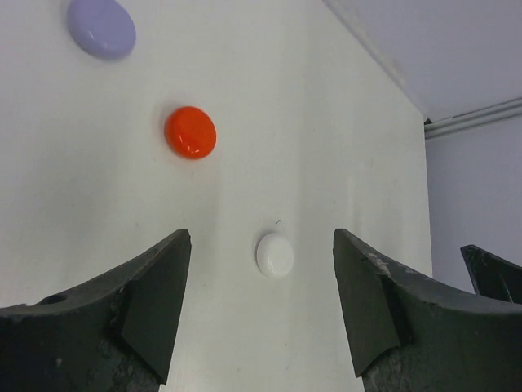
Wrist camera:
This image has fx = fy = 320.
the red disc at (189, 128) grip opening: 47 mm
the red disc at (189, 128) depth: 282 mm
